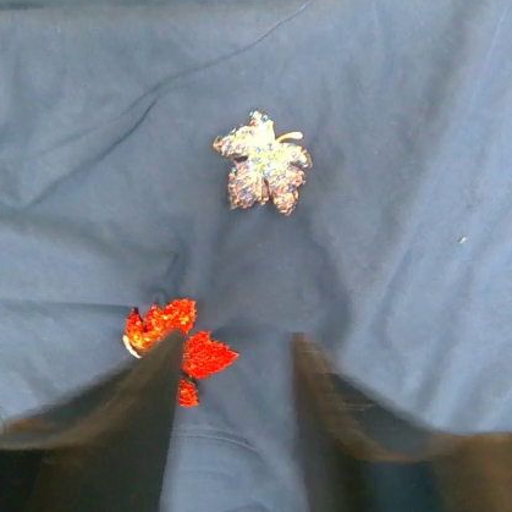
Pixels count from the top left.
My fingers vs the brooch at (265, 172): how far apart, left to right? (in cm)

right 0.9 cm

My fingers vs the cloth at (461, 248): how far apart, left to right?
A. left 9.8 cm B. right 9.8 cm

B

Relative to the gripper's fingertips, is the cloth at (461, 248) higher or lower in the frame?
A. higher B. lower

A

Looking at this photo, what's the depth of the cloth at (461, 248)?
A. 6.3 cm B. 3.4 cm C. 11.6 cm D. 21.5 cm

D

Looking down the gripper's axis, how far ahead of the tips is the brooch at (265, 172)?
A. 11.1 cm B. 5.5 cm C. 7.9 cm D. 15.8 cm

C

